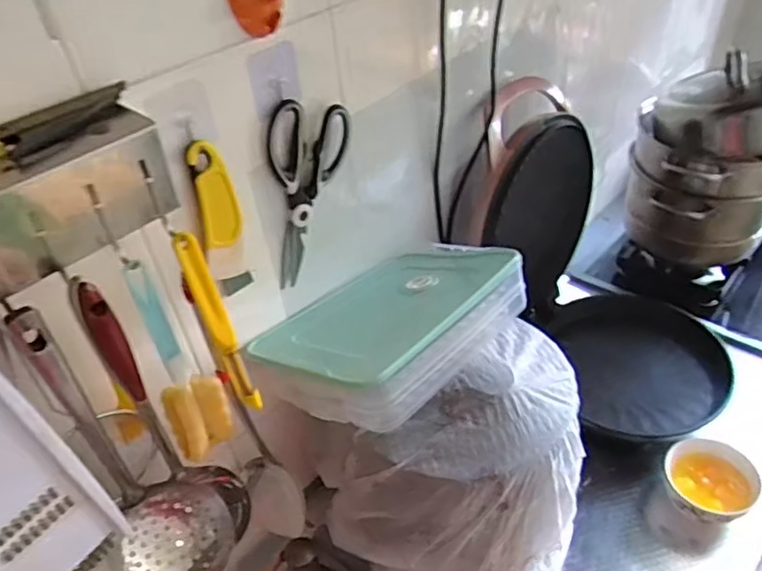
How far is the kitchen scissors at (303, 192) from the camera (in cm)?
66.7
